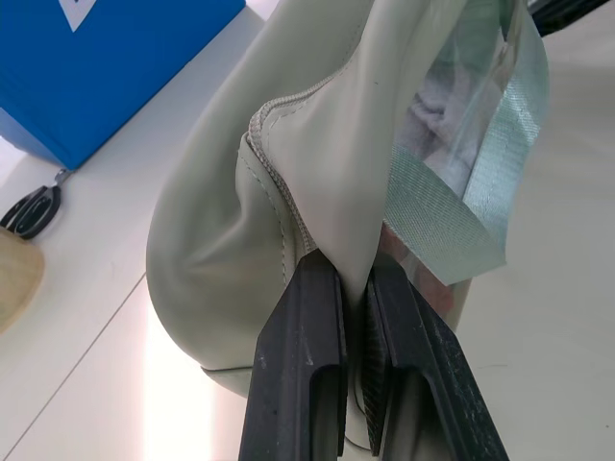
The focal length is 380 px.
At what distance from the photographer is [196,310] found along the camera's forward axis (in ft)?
0.353

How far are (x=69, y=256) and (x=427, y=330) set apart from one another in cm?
35.4

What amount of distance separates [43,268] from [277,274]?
32.3cm

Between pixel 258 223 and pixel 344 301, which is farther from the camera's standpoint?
pixel 258 223

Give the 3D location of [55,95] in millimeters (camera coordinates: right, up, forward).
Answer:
(-253, 138, 376)

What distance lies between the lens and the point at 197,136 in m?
0.100

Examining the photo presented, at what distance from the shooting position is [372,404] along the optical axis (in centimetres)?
6.8

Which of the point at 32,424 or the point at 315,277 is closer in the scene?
the point at 315,277

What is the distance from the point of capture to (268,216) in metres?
0.095

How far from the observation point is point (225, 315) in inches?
4.31

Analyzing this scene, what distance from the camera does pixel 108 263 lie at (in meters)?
0.310

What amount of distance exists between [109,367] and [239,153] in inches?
8.59

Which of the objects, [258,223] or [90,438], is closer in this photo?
[258,223]

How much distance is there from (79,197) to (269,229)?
0.368 m

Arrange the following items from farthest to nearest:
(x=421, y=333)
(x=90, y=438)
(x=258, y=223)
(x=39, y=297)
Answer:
1. (x=39, y=297)
2. (x=90, y=438)
3. (x=258, y=223)
4. (x=421, y=333)

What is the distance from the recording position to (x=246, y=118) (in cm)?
9.9

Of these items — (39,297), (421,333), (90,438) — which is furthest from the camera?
(39,297)

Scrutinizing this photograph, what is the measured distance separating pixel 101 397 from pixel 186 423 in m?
0.068

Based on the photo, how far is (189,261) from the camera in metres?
0.102

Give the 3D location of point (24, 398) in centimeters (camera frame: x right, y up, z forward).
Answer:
(-19.2, -11.2, 25.6)

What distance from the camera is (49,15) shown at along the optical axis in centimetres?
34.9

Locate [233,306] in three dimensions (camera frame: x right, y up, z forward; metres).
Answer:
(-0.021, -0.021, 0.108)

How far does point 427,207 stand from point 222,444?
0.533ft
